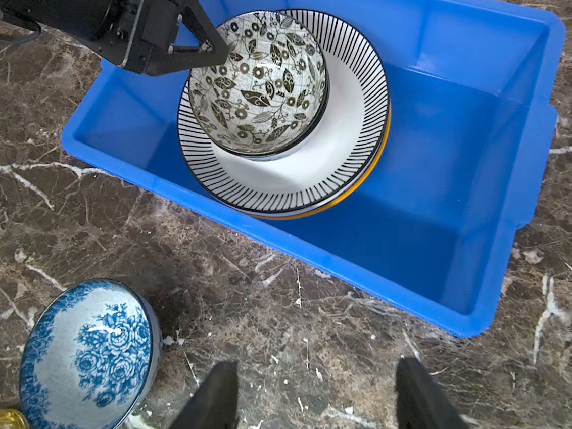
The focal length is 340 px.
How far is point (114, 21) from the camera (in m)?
0.210
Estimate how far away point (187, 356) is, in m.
0.321
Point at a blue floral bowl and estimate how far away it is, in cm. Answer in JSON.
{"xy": [89, 362], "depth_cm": 31.6}
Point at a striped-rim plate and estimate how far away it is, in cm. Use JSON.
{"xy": [305, 177], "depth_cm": 31.7}
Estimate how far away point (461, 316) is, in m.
0.211
